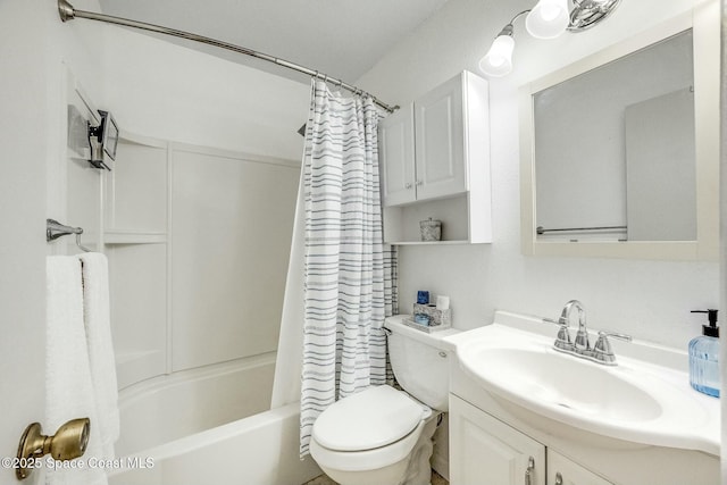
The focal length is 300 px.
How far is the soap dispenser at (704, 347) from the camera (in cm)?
73.5
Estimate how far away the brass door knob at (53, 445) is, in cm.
43.8
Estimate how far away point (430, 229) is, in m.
1.545
